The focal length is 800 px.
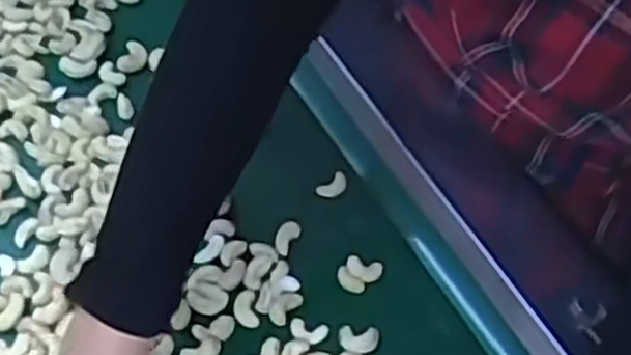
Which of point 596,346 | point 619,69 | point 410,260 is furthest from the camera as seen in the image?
point 410,260

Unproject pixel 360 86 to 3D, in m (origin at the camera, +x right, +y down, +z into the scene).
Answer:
(0.032, -0.065, 0.569)

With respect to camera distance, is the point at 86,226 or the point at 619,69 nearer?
the point at 619,69

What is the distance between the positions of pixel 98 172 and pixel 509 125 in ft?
0.95

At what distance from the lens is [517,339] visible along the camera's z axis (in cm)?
50.4

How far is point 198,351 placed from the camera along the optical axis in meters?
0.48

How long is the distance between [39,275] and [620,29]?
0.37 meters

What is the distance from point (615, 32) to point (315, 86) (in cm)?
21.2

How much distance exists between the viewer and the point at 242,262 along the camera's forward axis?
519 millimetres

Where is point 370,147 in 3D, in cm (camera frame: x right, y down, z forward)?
(3.9, -2.1, 57.0)

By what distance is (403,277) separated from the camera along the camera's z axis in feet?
1.73

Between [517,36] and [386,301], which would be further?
[386,301]

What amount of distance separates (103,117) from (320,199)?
6.39 inches

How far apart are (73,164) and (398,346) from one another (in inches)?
9.83

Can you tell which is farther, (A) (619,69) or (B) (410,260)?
(B) (410,260)

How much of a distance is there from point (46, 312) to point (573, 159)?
0.37 meters

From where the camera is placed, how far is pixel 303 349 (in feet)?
1.62

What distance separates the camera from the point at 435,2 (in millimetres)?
553

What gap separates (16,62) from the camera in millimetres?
586

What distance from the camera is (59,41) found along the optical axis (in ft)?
1.96

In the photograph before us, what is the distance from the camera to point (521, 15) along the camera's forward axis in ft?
1.47

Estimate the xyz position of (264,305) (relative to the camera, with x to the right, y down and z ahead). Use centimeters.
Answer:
(-3.2, 8.2, 50.9)

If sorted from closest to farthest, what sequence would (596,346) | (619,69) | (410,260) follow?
(619,69)
(596,346)
(410,260)
